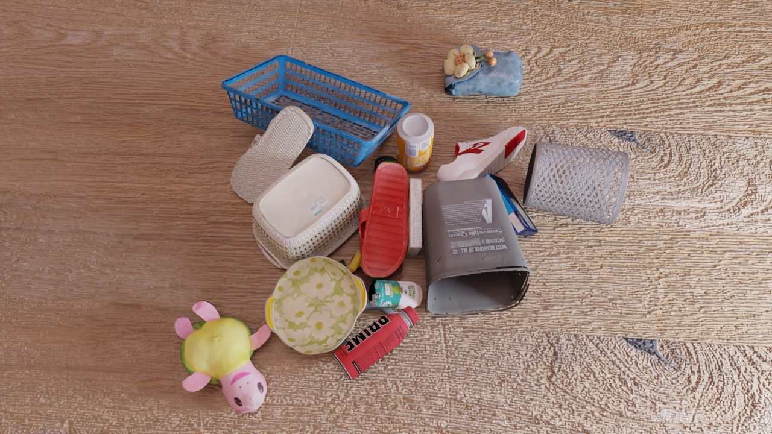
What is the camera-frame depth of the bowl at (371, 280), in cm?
116.7
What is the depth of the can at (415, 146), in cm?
122.8
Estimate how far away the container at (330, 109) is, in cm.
125.4
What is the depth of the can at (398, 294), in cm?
111.3
